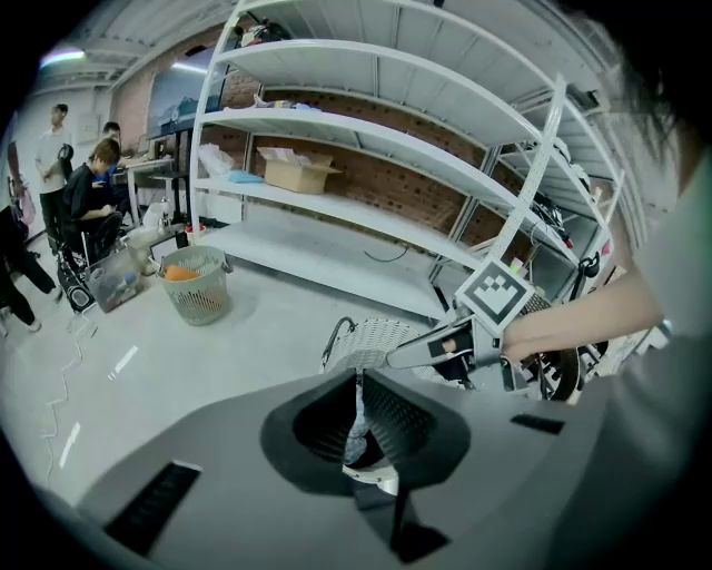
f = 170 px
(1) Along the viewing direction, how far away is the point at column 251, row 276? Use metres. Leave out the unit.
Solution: 1.09
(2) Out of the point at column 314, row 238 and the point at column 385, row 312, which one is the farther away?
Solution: point at column 314, row 238
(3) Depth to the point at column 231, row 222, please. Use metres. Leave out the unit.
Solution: 1.46
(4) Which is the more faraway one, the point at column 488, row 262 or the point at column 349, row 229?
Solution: point at column 349, row 229
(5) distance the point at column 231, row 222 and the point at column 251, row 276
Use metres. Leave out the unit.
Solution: 0.92
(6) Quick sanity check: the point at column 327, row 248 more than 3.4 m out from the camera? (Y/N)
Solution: N
